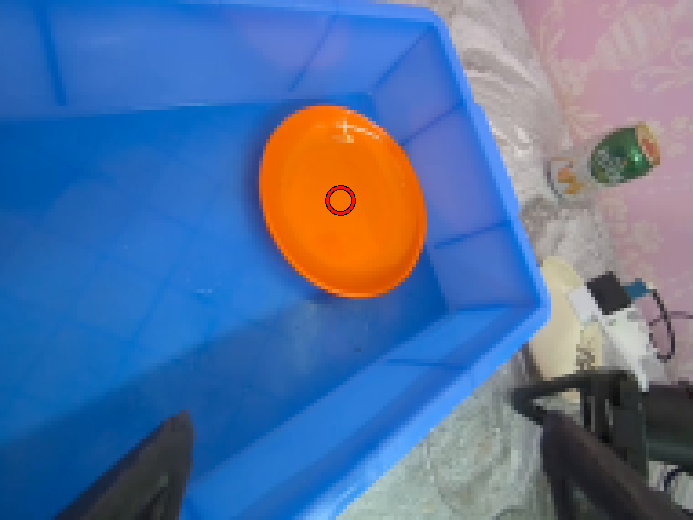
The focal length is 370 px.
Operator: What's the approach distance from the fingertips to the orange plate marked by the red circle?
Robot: 21.2 cm
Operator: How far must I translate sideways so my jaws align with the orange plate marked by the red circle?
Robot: left: 1.8 cm
